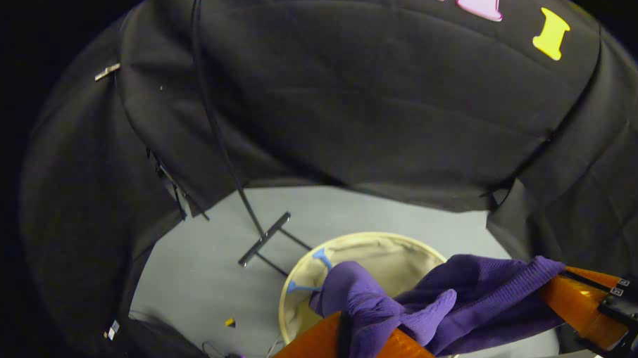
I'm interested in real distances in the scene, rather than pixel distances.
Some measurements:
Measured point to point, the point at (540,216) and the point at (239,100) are one hundred twenty-four centimetres apart.
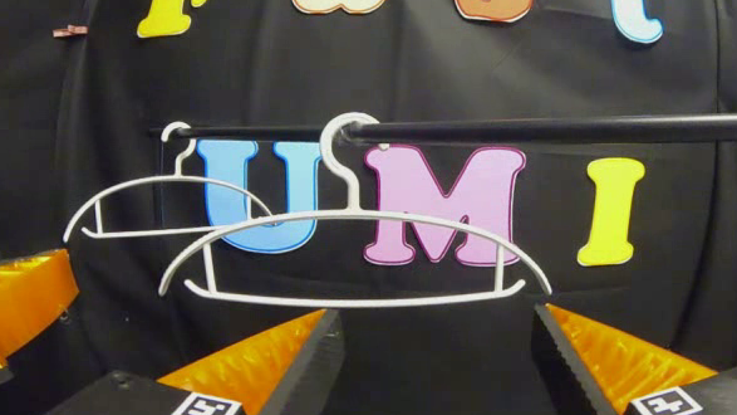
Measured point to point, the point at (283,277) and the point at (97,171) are sixty-three centimetres apart.
